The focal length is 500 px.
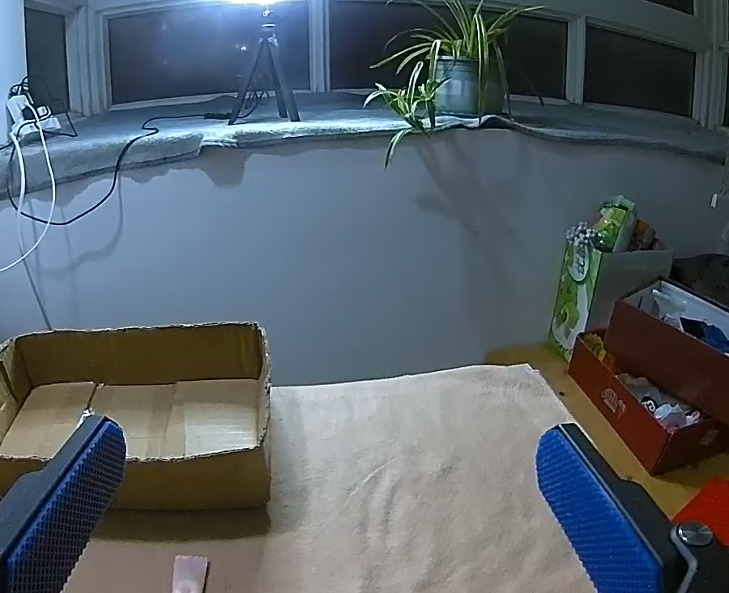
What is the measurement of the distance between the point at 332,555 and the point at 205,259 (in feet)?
1.983

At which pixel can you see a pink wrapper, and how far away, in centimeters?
(188,584), 26.2 centimeters

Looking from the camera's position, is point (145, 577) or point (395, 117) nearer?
point (145, 577)

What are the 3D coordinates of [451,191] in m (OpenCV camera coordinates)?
(0.149, -0.176, 0.825)

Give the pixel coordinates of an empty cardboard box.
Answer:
(130, 428)

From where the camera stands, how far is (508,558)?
11.44 inches

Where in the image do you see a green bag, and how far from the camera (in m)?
(588, 272), 0.843 m

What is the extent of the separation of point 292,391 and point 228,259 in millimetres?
411

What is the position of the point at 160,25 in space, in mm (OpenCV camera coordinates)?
(-607, -825, 1265)

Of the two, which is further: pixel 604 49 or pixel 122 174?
pixel 604 49

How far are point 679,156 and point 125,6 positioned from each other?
1.511m

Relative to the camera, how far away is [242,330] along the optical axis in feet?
1.447

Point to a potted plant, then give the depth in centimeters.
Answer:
(453, 70), 71.0 centimeters

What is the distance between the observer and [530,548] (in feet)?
0.977

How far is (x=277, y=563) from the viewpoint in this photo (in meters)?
0.289

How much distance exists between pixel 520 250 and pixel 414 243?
0.689 feet

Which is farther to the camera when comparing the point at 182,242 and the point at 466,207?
the point at 466,207

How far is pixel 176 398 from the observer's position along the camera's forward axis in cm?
42.6

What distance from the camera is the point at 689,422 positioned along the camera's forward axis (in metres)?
0.626

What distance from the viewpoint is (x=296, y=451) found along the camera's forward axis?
388 millimetres

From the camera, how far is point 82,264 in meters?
0.763
